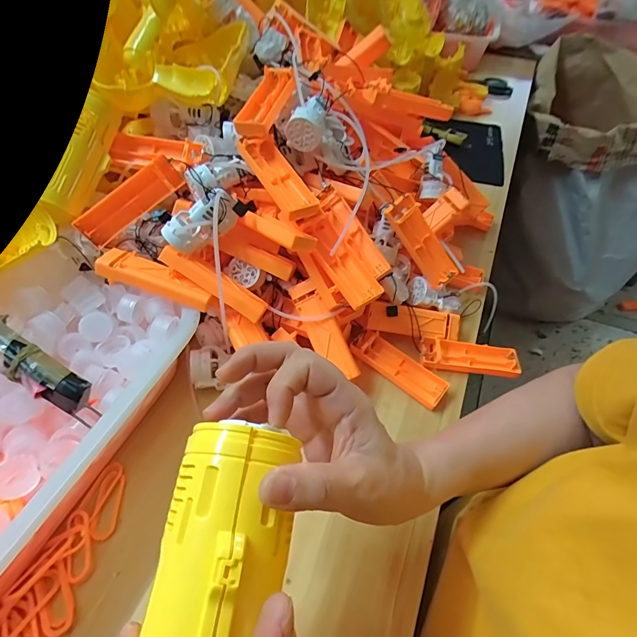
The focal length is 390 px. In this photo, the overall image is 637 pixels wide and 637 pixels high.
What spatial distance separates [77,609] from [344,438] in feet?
0.842

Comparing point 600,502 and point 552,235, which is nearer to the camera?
point 600,502

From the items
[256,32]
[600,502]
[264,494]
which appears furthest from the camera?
[256,32]

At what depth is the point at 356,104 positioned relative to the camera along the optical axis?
0.436 m

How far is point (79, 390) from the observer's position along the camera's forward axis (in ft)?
1.006

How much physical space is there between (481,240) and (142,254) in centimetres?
47.2

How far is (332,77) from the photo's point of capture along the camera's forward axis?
1.470 feet

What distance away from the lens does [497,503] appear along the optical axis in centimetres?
28.3

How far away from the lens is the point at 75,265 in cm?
39.1

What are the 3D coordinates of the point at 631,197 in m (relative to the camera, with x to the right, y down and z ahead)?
(0.835, -0.323, 1.034)

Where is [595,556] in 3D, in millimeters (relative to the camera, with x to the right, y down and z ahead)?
(132, 113, 184)

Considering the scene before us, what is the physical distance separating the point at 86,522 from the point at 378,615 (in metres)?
0.248

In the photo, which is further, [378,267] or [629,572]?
[378,267]

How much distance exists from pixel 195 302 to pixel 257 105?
0.719 feet

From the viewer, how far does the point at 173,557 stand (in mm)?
166

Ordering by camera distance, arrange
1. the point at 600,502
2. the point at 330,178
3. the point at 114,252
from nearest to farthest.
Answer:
the point at 600,502 → the point at 114,252 → the point at 330,178

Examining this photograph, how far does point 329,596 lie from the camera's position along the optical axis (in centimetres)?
29.7

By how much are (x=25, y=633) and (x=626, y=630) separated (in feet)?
1.203

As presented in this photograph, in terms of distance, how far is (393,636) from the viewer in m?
0.294

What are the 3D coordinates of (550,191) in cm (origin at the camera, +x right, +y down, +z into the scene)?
(62.5, -34.4, 104.5)

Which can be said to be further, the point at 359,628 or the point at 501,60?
the point at 501,60

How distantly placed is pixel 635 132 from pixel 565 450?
1.027 metres

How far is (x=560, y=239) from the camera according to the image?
3.687 feet
